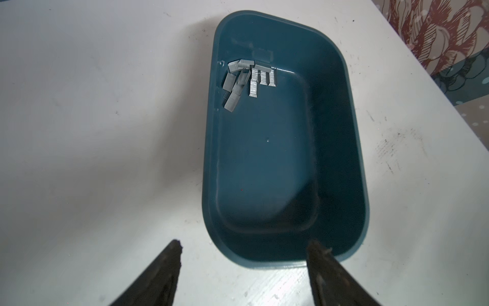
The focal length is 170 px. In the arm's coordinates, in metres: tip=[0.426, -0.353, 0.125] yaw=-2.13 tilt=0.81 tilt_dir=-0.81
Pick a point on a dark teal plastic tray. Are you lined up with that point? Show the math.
Dark teal plastic tray: pixel (284, 192)
Where the gripper would land if lowered straight down: (227, 236)
Offset right in the image ≈ 0.082 m
Offset up in the image ≈ 0.037 m
Image right, in the arm's axes = (cos(yaw), sin(yaw)) = (cos(-2.13), sin(-2.13)) = (-0.531, -0.848)
Image up, in the arm's axes = (-sin(yaw), cos(yaw)) = (0.848, -0.531)
Move = offset right * image right + offset up * image up = 0.082 * (-0.531, -0.848) + 0.037 * (0.848, -0.531) = (-0.012, -0.089) m
Target = tip + move = (0.426, -0.353) + (-0.012, -0.089) = (0.414, -0.442) m
Length of the move = sqrt((-0.012)^2 + (-0.089)^2) = 0.090 m
Lined up (within 0.02 m)? 0.090 >= 0.02, so no
